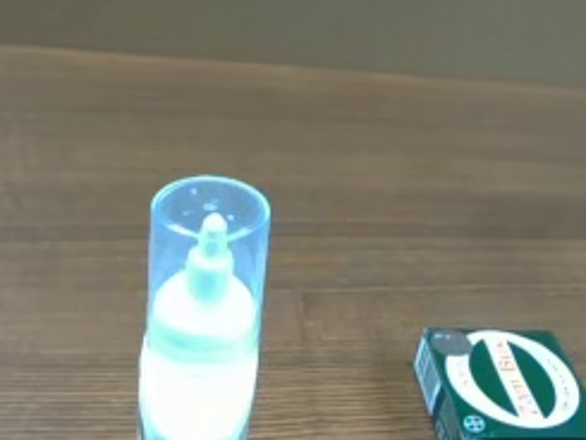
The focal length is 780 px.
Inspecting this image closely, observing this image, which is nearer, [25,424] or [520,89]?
[25,424]

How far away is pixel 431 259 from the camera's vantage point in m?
0.429

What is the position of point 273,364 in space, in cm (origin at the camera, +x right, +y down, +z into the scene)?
(-0.8, 6.3, 35.1)

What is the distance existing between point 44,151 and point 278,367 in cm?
21.5

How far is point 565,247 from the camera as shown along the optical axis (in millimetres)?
454

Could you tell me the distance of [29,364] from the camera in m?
0.334

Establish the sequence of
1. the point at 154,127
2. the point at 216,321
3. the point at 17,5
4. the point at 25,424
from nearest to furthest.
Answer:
the point at 216,321 < the point at 25,424 < the point at 154,127 < the point at 17,5

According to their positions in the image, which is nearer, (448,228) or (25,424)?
(25,424)

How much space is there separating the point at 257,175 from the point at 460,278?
14.1cm

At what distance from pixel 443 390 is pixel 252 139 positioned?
24.9 cm

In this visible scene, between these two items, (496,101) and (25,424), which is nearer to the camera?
(25,424)

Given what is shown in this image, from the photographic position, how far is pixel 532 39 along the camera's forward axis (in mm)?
633

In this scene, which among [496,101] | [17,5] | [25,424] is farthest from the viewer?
[496,101]

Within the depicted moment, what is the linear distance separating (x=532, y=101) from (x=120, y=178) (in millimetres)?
349

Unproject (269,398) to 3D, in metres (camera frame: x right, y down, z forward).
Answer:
(-0.009, 0.074, 0.335)

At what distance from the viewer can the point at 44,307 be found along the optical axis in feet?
1.191

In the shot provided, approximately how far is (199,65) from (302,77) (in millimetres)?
80

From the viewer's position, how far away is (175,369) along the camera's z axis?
0.611ft

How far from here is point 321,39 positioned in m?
0.615

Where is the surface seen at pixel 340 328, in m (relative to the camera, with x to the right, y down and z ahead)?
(0.023, 0.051, 0.375)

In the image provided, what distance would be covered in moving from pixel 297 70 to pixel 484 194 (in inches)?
7.89

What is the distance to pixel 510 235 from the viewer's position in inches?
17.99

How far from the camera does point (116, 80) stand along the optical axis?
0.561 meters
